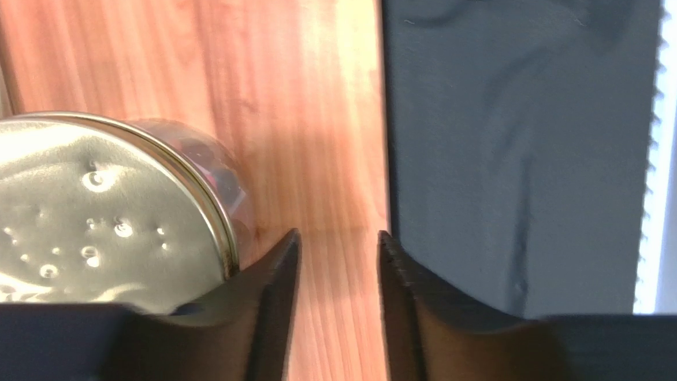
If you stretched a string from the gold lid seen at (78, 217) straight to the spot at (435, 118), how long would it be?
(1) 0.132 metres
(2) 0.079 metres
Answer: 1
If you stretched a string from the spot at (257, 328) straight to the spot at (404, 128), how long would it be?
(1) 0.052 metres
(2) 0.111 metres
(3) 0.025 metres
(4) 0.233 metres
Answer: 2
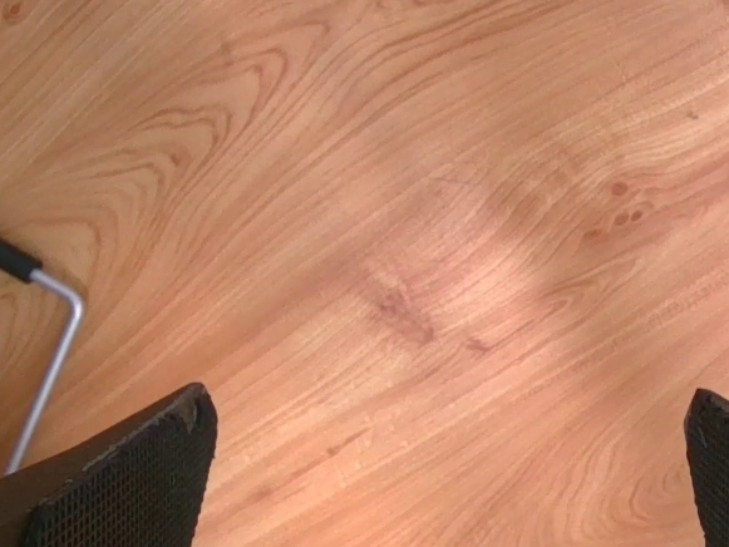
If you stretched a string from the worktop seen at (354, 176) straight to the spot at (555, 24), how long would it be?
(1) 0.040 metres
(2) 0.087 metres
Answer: 2
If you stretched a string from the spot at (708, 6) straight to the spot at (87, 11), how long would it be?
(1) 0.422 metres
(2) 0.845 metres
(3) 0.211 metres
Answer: 3
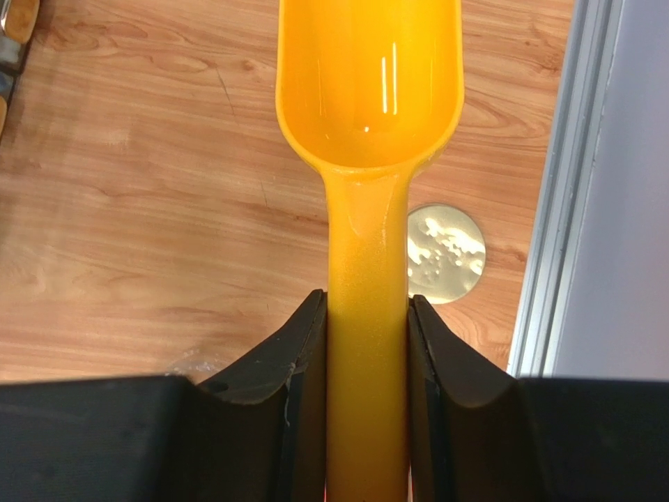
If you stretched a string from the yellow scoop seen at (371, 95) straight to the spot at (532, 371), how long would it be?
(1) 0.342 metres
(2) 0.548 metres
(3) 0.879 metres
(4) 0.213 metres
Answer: 1
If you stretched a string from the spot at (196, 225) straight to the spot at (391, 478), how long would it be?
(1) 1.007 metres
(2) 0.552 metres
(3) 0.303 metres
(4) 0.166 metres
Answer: 3
